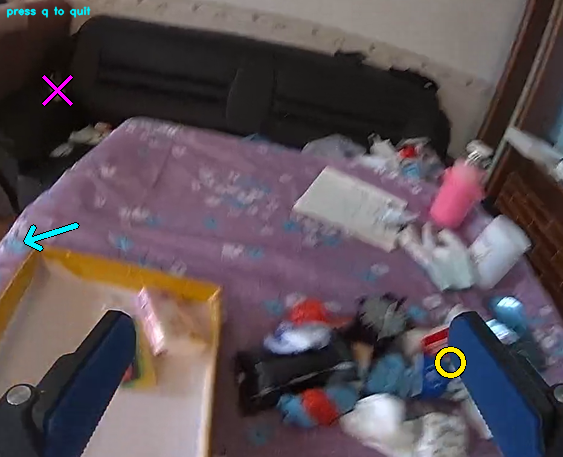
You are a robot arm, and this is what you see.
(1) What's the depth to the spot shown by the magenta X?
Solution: 136.1 centimetres
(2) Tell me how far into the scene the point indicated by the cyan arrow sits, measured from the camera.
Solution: 41.0 centimetres
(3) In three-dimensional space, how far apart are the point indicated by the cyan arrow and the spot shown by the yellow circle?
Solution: 55.7 centimetres
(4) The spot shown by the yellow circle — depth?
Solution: 39.4 centimetres
